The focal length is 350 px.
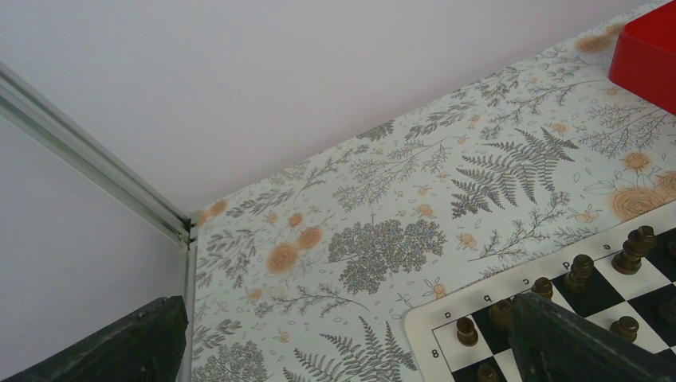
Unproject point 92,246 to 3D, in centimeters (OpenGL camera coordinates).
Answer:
(-28.3, -6.4, -39.1)

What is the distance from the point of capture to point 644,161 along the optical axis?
334 millimetres

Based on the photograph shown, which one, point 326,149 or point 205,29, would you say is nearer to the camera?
point 205,29

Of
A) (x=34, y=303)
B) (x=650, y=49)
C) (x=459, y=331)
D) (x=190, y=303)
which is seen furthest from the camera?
(x=190, y=303)

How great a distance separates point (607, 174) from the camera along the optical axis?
0.339 meters

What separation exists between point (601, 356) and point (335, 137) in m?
0.474

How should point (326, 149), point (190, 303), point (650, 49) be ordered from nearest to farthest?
point (650, 49) < point (190, 303) < point (326, 149)

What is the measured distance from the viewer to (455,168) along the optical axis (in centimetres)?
40.8

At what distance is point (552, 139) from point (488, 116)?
0.083 metres

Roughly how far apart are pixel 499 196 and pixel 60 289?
45.4 centimetres

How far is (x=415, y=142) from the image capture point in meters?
0.456

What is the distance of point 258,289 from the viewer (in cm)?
39.9

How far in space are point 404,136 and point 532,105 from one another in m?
0.161

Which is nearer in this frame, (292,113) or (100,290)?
(100,290)

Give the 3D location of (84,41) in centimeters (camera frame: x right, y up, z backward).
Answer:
(-27.1, 15.7, -36.2)

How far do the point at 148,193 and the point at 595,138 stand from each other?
1.867 feet

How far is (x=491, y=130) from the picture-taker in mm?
425

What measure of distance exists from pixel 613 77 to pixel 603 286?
26.8 cm

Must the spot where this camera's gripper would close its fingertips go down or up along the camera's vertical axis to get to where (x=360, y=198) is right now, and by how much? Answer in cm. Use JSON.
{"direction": "up", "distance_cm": 2.4}

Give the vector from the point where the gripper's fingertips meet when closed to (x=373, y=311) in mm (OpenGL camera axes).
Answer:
(31, -84, -241)

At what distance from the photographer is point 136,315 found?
7.8cm

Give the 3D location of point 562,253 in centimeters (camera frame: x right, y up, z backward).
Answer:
(20.1, -5.7, -30.8)

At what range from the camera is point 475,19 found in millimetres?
449

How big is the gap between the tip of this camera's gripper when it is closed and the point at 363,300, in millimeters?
264

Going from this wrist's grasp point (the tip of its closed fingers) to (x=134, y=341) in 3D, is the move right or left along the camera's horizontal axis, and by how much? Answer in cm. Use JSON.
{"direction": "left", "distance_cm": 4.6}

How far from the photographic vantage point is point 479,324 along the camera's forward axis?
0.973ft

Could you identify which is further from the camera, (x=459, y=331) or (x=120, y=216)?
(x=120, y=216)
